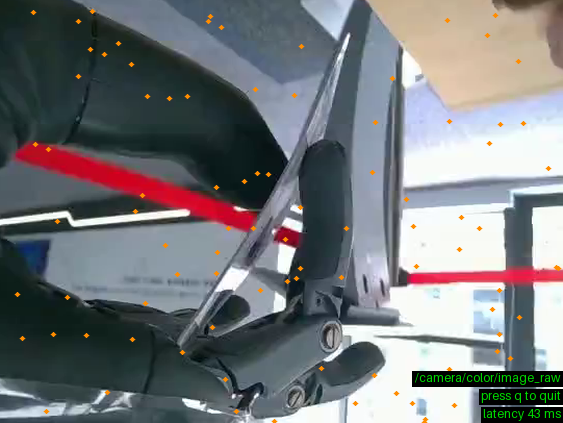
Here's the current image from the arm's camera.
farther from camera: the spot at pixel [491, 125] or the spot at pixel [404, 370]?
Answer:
The spot at pixel [404, 370] is farther.
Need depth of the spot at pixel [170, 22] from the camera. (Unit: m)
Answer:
Around 1.67 m.
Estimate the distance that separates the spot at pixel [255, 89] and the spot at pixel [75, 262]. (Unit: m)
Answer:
roughly 2.81 m
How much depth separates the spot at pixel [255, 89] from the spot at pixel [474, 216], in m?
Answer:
Around 1.29 m deeper.
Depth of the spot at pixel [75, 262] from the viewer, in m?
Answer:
Close to 4.06 m.
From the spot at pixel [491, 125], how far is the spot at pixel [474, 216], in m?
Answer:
Roughly 1.33 m.
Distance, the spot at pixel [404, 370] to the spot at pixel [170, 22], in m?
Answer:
Looks like 2.82 m.
